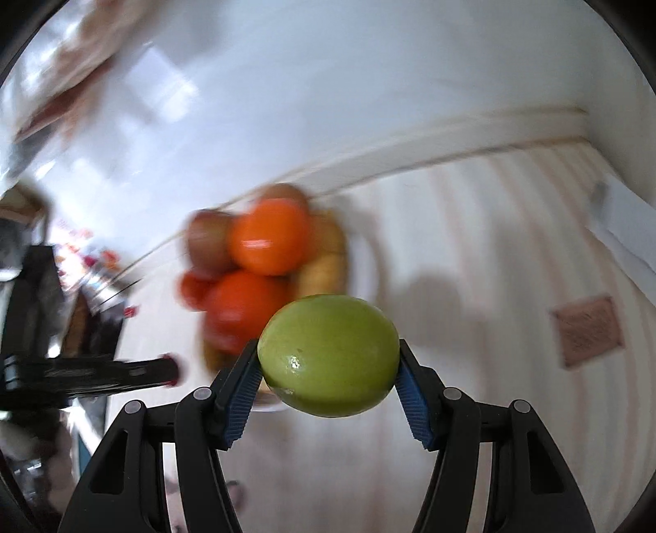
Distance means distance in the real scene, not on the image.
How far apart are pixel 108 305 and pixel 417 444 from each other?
96.8 centimetres

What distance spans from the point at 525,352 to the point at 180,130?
0.415 metres

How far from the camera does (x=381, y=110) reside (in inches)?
8.87

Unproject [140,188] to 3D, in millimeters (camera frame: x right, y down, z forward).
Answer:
(-296, -145, 316)

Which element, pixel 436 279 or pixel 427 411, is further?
pixel 436 279

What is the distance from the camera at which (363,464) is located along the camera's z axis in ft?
0.495

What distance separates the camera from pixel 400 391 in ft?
0.318

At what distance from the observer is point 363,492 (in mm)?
137

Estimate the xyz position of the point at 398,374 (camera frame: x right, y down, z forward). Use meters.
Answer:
(0.032, 0.042, 0.101)

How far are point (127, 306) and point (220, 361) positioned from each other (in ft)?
1.442

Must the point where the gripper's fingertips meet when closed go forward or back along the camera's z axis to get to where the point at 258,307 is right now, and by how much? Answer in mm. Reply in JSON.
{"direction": "forward", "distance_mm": 55}

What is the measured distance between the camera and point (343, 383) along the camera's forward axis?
0.284ft

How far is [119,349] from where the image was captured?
1.304 ft

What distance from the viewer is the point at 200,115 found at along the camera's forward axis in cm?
22.7

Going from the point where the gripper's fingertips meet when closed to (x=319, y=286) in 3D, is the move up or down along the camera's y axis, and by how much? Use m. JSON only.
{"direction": "up", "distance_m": 0.030}

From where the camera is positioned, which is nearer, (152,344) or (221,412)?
(221,412)

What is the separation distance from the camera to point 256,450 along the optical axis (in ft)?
0.633

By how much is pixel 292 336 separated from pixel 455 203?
216 mm

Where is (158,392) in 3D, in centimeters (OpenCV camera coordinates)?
(-22.5, 15.5, 26.7)

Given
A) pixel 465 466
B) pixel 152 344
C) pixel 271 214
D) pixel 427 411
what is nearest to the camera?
pixel 465 466

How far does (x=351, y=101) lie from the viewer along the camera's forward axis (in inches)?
8.66

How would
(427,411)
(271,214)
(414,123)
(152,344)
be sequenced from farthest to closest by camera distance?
1. (152,344)
2. (414,123)
3. (271,214)
4. (427,411)

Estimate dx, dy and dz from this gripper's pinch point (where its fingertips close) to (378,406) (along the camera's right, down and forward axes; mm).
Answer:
(40, 60, 42)

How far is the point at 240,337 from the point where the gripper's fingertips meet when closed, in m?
0.081

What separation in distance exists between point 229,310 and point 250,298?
0.019 m

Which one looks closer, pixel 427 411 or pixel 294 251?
pixel 427 411

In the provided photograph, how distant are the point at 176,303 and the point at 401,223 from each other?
32.8 centimetres
